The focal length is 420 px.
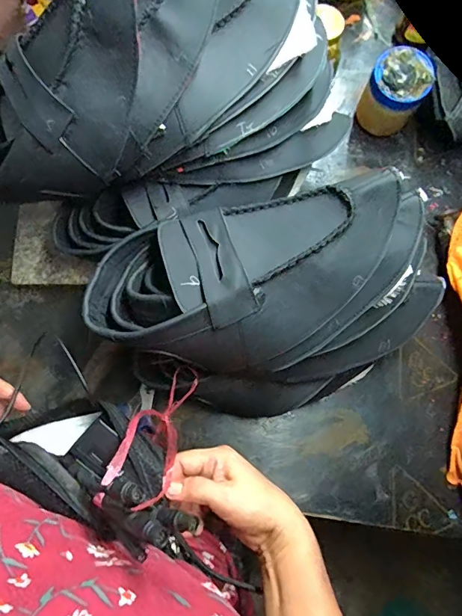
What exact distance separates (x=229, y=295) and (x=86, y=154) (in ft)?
0.592

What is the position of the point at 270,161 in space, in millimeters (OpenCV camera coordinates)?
(41, -155, 442)

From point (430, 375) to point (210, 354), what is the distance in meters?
0.321

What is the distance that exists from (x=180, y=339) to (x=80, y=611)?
19.2 cm

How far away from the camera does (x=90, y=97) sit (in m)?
0.345

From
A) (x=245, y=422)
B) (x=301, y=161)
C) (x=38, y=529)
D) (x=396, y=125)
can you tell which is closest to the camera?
(x=38, y=529)

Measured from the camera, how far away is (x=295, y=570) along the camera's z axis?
13.21 inches

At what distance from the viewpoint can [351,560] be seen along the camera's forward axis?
1314 mm

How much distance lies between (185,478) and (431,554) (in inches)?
47.44

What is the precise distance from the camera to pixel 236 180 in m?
0.442

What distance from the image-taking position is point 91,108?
0.349m

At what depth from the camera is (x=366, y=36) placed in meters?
0.639

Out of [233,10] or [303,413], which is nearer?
[233,10]

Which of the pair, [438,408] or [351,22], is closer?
[438,408]

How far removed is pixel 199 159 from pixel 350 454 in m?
0.377

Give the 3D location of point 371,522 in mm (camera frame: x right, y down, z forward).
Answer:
(161, 245, 481)

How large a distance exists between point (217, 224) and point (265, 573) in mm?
296

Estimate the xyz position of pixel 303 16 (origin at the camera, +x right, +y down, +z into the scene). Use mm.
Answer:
(68, -274, 395)

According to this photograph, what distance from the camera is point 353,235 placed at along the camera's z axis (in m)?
0.345

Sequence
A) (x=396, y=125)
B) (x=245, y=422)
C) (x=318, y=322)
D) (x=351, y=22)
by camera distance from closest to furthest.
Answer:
(x=318, y=322) < (x=245, y=422) < (x=396, y=125) < (x=351, y=22)

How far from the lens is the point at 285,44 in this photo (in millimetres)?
394

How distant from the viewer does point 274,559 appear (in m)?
0.347

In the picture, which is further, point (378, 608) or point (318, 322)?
point (378, 608)
